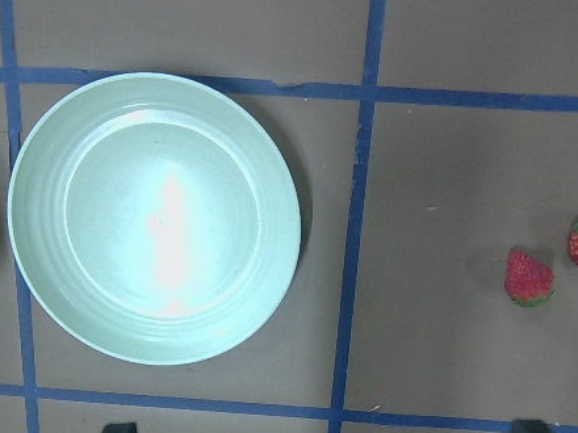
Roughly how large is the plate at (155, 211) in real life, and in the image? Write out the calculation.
Real span ≈ 19.5 cm
Edge pixels: (154, 74), (154, 364)
Span in pixels = 364 − 74 = 290 px
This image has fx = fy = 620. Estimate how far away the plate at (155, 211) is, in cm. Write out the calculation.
Depth = focal length × real span / span in pixels = 620 × 19.5 / 290 = 41.7 cm
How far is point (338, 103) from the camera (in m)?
0.404
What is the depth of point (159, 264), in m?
0.435
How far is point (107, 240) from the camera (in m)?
0.432
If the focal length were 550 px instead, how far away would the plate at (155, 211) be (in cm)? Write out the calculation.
Depth = focal length × real span / span in pixels = 550 × 19.5 / 290 = 37.0 cm
